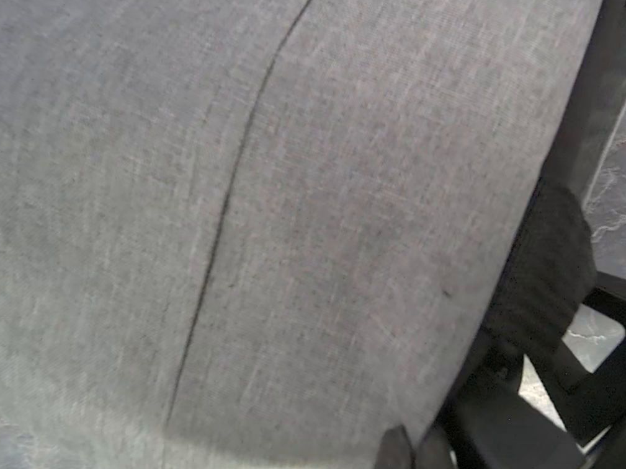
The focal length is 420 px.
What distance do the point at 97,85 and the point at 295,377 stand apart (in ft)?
0.266

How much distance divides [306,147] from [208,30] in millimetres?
36

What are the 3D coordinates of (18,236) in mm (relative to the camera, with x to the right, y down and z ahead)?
(-71, 0, 124)

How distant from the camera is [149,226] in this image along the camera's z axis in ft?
0.363

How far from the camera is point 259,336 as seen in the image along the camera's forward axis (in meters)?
0.106

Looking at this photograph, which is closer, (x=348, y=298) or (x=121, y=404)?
(x=348, y=298)

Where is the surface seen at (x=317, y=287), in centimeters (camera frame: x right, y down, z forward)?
(0.2, 1.1, 9.9)

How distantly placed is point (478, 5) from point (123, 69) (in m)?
0.084

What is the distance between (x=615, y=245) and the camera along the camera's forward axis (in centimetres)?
19.1

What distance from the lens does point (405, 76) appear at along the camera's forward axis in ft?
0.287

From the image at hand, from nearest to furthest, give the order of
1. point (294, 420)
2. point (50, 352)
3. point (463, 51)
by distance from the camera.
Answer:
point (463, 51) → point (294, 420) → point (50, 352)

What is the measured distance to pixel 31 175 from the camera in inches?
4.74

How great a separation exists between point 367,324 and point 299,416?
29mm

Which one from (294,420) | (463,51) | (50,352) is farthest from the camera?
(50,352)

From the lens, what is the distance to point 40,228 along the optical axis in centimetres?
12.2

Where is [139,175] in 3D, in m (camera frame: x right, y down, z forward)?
(-0.039, -0.013, 0.109)

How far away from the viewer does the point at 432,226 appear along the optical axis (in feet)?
0.277

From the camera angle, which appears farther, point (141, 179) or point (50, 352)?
point (50, 352)

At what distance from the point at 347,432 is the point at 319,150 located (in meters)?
0.062

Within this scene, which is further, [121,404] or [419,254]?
[121,404]

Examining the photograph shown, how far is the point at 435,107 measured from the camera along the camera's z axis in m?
0.084

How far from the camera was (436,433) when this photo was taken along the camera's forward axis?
86mm
